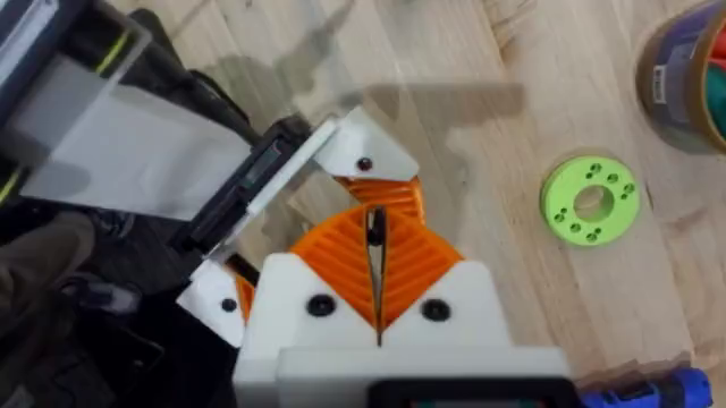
[request] How far does the spot at pixel [670, 313] lie from the point of view of this shot? No need to be exact. Tell me briefly.
[reply] Maybe 439 mm.
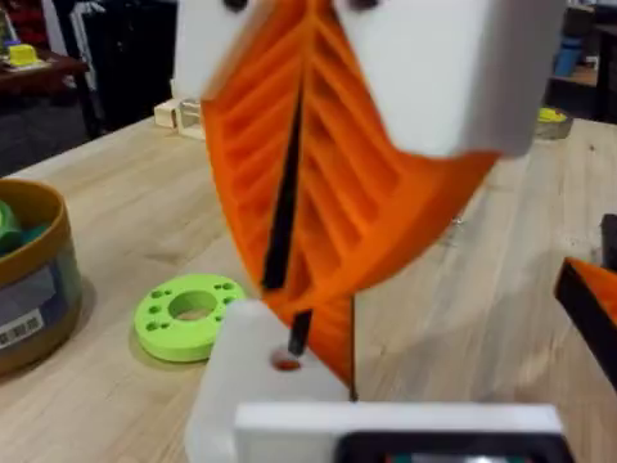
[request] How far does the spot at pixel [261, 25] lie from the point of view of this shot? No need to be exact. Tell me briefly.
[reply] Maybe 124 mm.
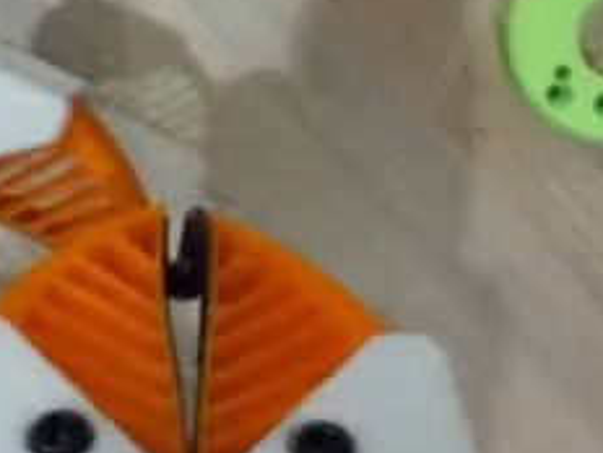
[request] How far does the spot at pixel [393, 292] lie from the point of view of this shot? No need to be exact. Tell me briefly.
[reply] Maybe 442 mm.
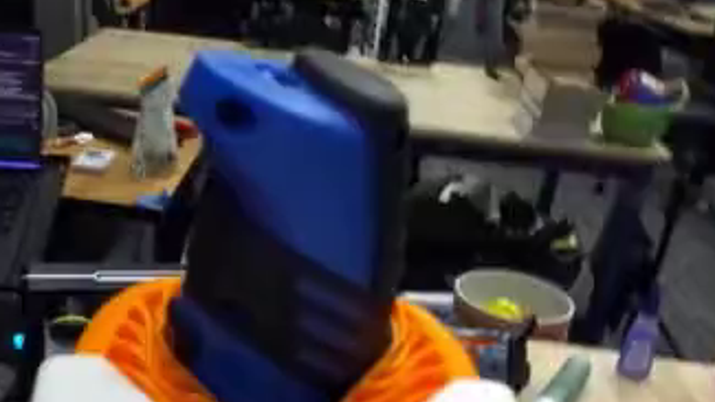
[request] How far does the spot at pixel [634, 378] lie from the point of view of this shot? No need to be exact. Tell me briefly.
[reply] Maybe 934 mm.
